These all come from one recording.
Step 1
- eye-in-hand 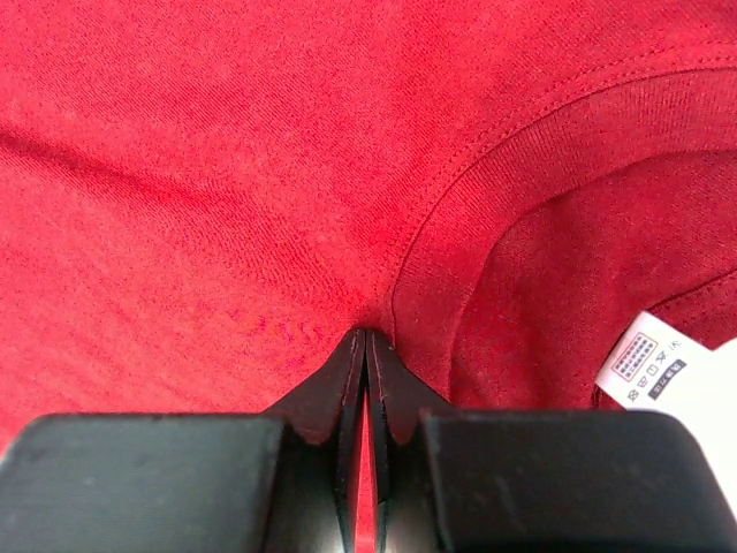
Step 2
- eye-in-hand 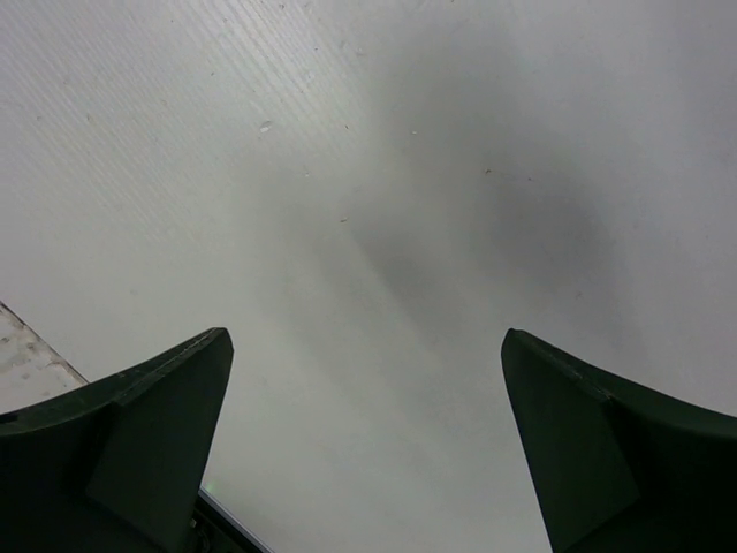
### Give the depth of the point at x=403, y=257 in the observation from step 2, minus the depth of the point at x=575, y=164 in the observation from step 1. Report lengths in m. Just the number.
0.110

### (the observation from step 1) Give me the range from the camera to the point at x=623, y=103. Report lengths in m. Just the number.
0.100

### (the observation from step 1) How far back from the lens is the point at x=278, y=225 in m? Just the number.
0.126

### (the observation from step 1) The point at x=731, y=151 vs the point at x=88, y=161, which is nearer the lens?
point at x=731, y=151

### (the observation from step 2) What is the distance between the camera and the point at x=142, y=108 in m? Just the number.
0.200

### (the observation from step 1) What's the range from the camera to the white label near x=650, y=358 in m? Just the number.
0.118

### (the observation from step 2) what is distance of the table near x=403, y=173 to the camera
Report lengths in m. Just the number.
0.197

